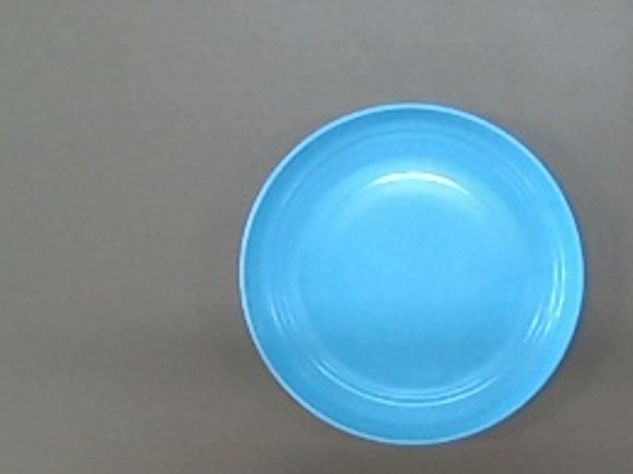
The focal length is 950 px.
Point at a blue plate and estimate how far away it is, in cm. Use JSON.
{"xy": [411, 252], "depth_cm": 55.6}
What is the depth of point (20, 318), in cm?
58.2
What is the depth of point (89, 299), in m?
0.578
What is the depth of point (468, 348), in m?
0.562
